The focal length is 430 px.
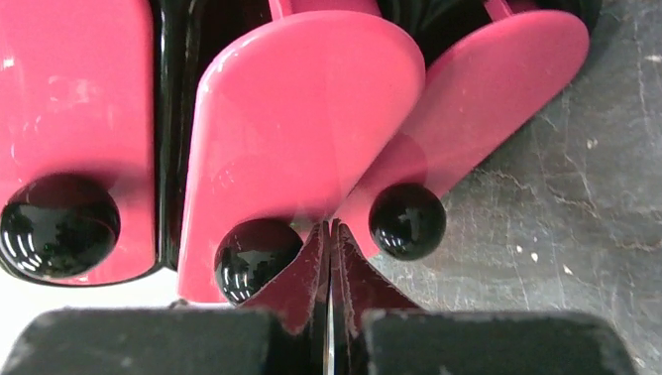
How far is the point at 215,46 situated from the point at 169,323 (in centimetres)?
8.1

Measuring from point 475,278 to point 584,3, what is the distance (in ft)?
0.37

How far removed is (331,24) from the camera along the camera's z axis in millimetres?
78

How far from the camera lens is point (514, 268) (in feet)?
0.54

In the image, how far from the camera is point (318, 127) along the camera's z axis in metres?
0.10

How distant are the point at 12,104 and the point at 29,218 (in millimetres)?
34

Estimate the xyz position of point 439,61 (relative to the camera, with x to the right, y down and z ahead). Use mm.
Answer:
(28, -33, 110)

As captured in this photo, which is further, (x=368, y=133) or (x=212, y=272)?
(x=212, y=272)

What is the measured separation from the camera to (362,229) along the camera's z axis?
0.627ft

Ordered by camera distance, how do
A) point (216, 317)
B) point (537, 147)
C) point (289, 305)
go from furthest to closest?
point (537, 147) > point (289, 305) > point (216, 317)

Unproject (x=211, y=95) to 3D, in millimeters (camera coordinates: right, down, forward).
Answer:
(-25, -19, 88)

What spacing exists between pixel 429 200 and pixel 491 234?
0.111ft

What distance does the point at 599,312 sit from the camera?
0.13m

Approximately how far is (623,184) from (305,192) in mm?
94

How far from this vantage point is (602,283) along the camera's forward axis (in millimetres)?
131

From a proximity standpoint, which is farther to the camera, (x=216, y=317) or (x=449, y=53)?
(x=449, y=53)

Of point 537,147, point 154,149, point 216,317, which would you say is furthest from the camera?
point 537,147

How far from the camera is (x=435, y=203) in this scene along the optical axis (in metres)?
0.16

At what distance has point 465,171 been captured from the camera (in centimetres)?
16.7

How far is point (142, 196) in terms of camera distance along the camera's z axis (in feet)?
0.47

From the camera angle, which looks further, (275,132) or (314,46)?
(275,132)

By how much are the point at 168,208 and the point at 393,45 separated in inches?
4.31

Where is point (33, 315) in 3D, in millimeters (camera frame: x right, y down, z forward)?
(-371, 160, 534)
